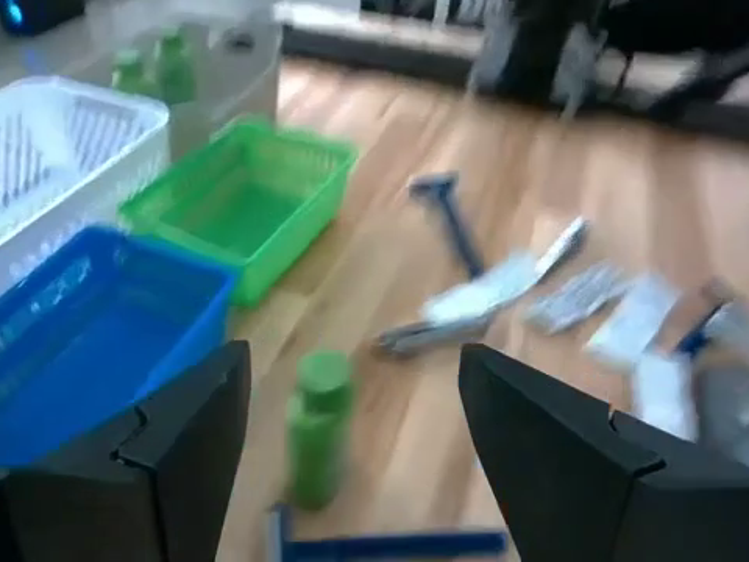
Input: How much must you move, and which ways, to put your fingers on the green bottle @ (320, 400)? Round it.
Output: 1 centimeter left, 5 centimeters down and 7 centimeters forward to reach the green bottle @ (320, 400).
